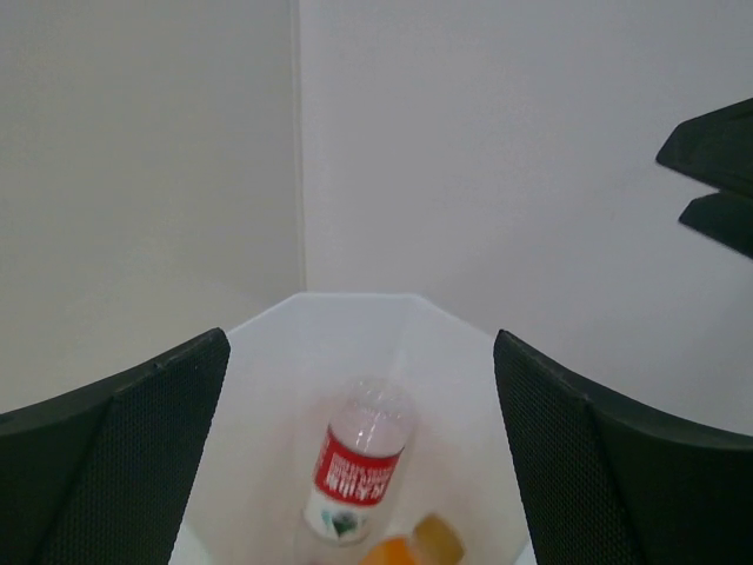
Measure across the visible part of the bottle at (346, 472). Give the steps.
Actual span ≈ 5.9 cm
Opposite edges: (316, 462), (386, 487)
Span in pixels = √((386 - 316)² + (487 - 462)²) = 74 px
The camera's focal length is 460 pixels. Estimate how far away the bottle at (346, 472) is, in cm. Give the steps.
Distance = focal length · actual span / span in pixels = 460 · 5.9 / 74 = 36.7 cm
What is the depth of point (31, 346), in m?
0.383
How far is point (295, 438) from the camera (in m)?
0.400
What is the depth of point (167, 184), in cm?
43.7
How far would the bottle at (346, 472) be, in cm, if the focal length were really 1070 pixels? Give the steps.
Distance = focal length · actual span / span in pixels = 1070 · 5.9 / 74 = 85.3 cm
